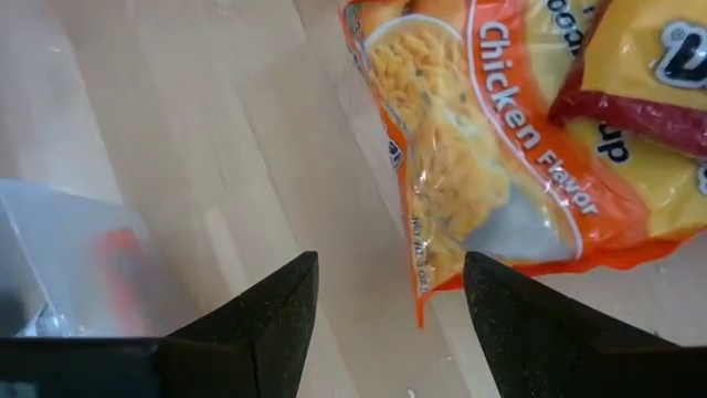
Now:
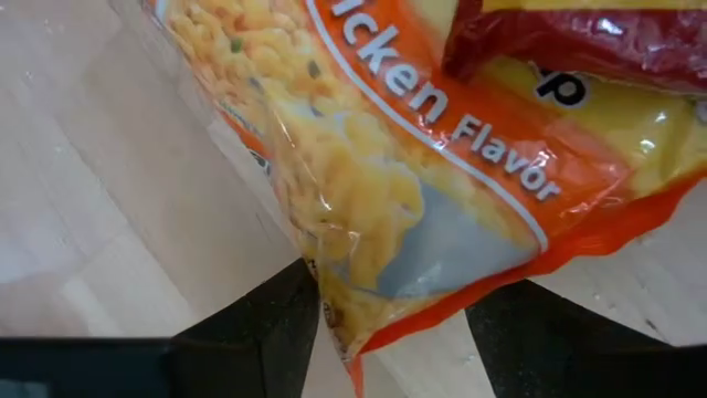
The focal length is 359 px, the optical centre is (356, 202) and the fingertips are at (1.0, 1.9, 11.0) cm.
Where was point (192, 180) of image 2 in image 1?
[328, 156]
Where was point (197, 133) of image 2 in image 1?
[341, 125]
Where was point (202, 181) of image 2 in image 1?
[336, 158]
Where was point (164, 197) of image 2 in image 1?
[302, 161]
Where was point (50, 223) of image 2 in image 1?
[210, 163]
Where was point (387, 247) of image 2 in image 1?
[480, 215]
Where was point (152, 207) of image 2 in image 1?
[291, 166]
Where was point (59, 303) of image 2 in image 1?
[197, 225]
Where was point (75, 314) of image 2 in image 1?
[208, 236]
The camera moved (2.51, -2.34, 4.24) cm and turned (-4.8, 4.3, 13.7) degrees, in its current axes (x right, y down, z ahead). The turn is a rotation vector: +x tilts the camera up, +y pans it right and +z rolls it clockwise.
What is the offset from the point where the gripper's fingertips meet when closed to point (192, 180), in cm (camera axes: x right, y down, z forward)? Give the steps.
In image 1: (328, 156)
Lens distortion: small
Corrected for the turn = (328, 156) rotated by (4.8, -4.3, -13.7) degrees = (286, 136)
Shift in x = 286 - 192 = 94 px
Pixels from centre = 286 - 356 = -70 px
Depth = (focal length * move right - pixels from centre * move ahead) / shift = (359 * 2.51 - (-70) * 4.24) / 94 = (901.09 - (-296.8)) / 94 = 1197.89 / 94 = 12.7 cm
Right of the camera = (x - centre x) * depth / focal length = (192 - 356) * 12.7 / 359 = -5.8 cm
Down from the camera = (y - centre y) * depth / focal length = (180 - 202) * 12.7 / 359 = -0.8 cm
From the fingertips = (right, down, depth) - fingertips = (-5.8, -0.8, 12.7) - (1.0, 1.9, 11.0) = (-6.8, -2.7, 1.7) cm
Between the fingers? no
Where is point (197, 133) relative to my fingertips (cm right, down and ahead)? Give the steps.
In image 1: (341, 125)
Lens distortion: small
Corrected for the turn = (341, 125) rotated by (4.8, -4.3, -13.7) degrees = (291, 102)
Shift in x = 291 - 197 = 94 px
Pixels from centre = 291 - 356 = -65 px
Depth = (focal length * move right - pixels from centre * move ahead) / shift = (359 * 2.51 - (-65) * 4.24) / 94 = (901.09 - (-275.6)) / 94 = 1176.69 / 94 = 12.5 cm
Right of the camera = (x - centre x) * depth / focal length = (197 - 356) * 12.5 / 359 = -5.5 cm
Down from the camera = (y - centre y) * depth / focal length = (133 - 202) * 12.5 / 359 = -2.4 cm
From the fingertips = (right, down, depth) - fingertips = (-5.5, -2.4, 12.5) - (1.0, 1.9, 11.0) = (-6.5, -4.3, 1.5) cm
Between the fingers? no
